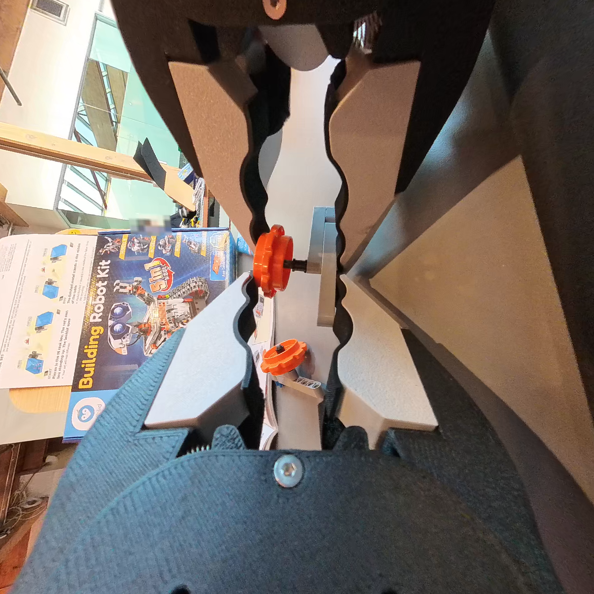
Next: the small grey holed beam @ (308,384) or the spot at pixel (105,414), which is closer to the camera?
The closer one is the spot at pixel (105,414).
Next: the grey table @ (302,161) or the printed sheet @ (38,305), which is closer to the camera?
The closer one is the grey table.
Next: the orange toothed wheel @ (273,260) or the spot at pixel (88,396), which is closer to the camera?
The closer one is the orange toothed wheel @ (273,260).
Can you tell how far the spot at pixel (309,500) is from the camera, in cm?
Looks like 4.6 cm.
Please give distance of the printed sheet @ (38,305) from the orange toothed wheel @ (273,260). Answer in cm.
~55.8 cm
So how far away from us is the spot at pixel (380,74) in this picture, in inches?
Roughly 2.7 in from the viewpoint.
